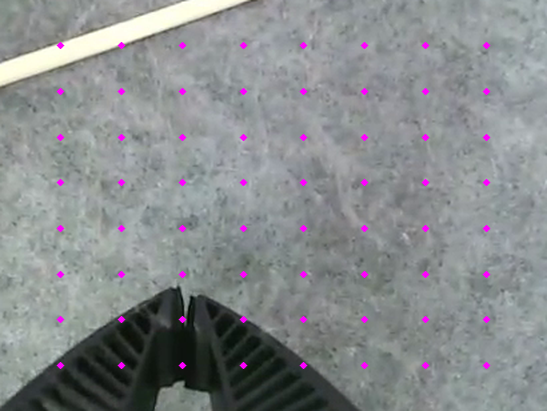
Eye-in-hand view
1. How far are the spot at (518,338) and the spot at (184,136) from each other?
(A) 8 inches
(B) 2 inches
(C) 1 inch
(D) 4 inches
D
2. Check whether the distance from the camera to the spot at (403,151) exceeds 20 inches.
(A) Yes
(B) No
B
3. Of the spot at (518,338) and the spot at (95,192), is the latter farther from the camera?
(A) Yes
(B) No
B
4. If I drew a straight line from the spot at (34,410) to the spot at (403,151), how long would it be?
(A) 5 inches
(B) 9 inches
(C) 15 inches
A
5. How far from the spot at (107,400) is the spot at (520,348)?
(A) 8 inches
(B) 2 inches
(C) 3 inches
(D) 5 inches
D
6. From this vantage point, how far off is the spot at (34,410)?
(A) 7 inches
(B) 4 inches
B
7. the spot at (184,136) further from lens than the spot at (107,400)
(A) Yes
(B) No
A
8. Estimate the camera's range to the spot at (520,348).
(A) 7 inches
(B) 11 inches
A
